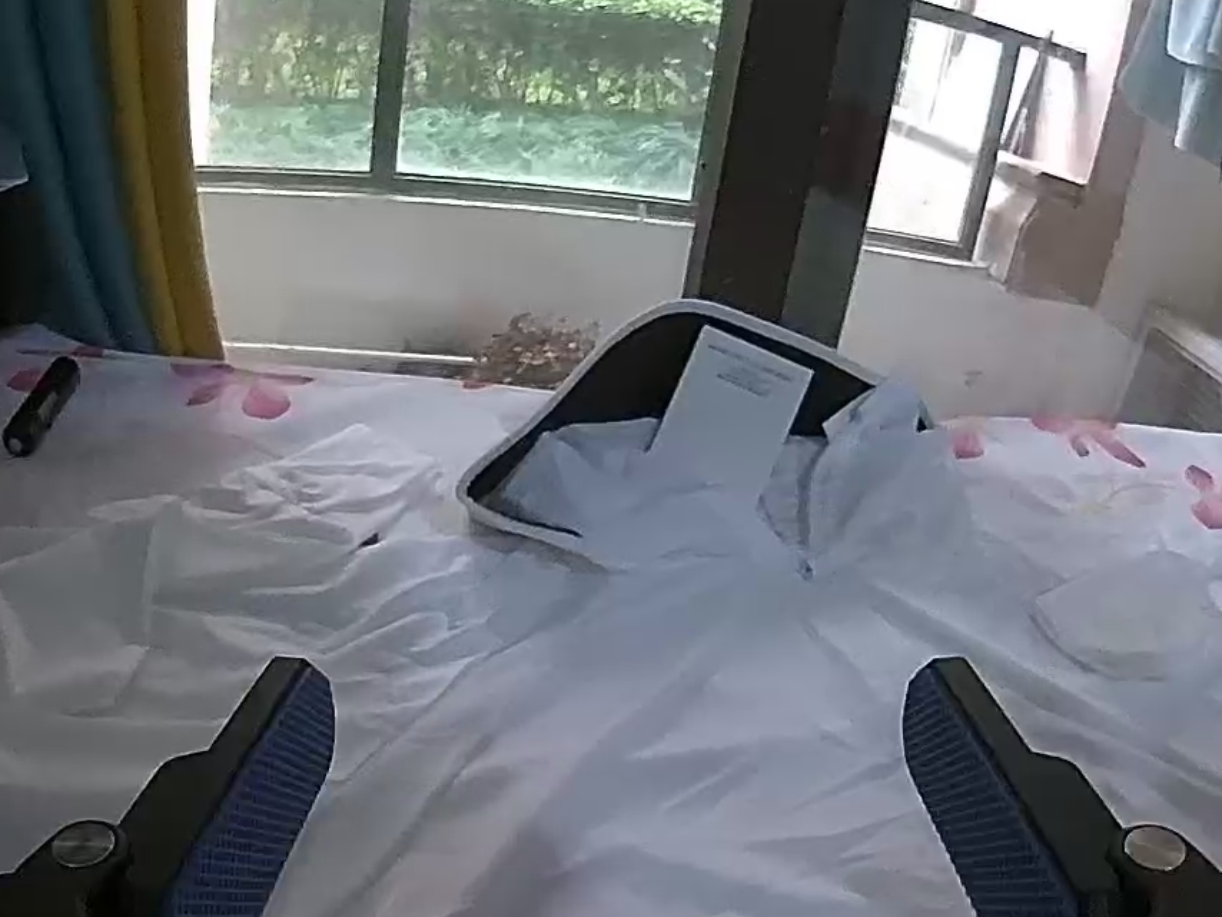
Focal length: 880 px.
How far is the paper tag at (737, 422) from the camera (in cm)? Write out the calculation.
Real span ≈ 6.2 cm
Endpoints: (675, 395), (785, 443)
Span in the image = √((785 − 675)² + (443 − 395)²) = 120 px
Depth = focal length × real span / span in the image = 880 × 6.2 / 120 = 45.5 cm
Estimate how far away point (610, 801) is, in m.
0.275
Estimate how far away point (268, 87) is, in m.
1.749
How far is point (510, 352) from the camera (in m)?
1.855
